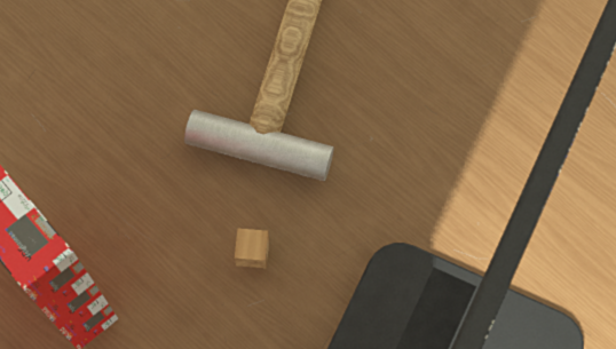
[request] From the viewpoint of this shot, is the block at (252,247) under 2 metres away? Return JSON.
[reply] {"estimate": true}
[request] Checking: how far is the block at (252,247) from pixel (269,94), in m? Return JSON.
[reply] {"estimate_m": 0.120}
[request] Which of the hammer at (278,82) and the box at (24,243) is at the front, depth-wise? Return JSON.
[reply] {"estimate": "box"}
